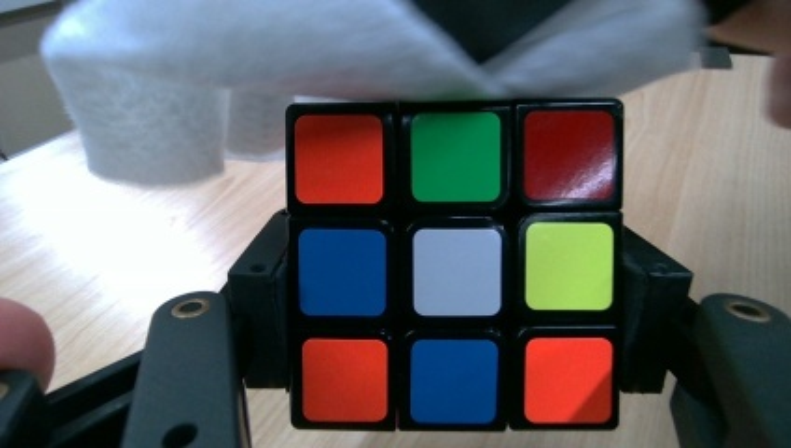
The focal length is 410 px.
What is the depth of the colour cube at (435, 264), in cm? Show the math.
Real span: about 6.1 cm
Edge pixels: (288, 264), (618, 264)
Apparent span = 618 - 288 = 330 px
Distance from the camera = focal length * real span / apparent span = 410 * 6.1 / 330 = 7.6 cm
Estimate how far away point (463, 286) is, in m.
0.074
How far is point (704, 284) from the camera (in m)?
0.176
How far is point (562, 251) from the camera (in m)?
0.074
